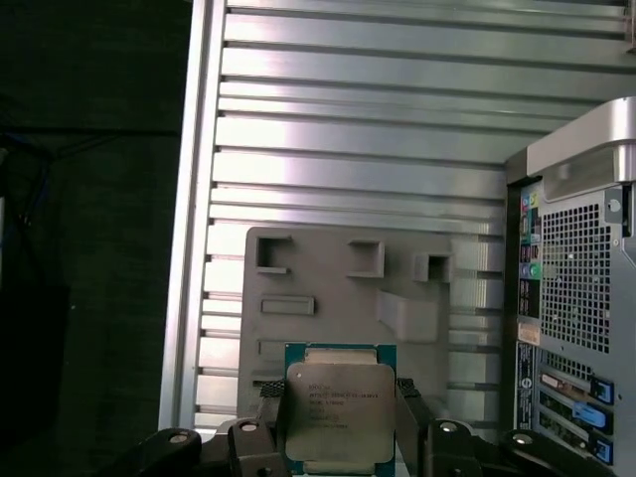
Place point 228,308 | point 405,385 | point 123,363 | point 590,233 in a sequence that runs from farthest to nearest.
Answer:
point 123,363 > point 228,308 > point 590,233 > point 405,385

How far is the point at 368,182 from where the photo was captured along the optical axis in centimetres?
43.0

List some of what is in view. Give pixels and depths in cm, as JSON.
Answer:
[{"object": "cpu", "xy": [340, 412], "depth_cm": 15.2}]

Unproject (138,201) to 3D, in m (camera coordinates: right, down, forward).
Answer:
(-0.568, -0.132, 1.258)

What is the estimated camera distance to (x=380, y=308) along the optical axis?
0.407 meters

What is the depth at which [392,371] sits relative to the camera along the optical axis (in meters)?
0.153

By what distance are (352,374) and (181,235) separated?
1.046 ft

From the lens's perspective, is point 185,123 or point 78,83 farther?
point 78,83

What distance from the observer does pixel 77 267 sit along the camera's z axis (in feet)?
4.082

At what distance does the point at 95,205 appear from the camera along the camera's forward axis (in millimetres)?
1257

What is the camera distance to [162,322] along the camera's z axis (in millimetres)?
1233

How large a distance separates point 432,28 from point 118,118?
114.9 centimetres

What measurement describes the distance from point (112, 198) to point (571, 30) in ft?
4.104

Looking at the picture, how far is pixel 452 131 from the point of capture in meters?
0.434

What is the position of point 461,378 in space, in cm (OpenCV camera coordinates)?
(15.5, 14.4, 41.7)

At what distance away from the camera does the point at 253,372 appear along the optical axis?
0.405m

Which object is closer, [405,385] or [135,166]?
[405,385]

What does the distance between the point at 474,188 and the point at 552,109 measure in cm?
12.7
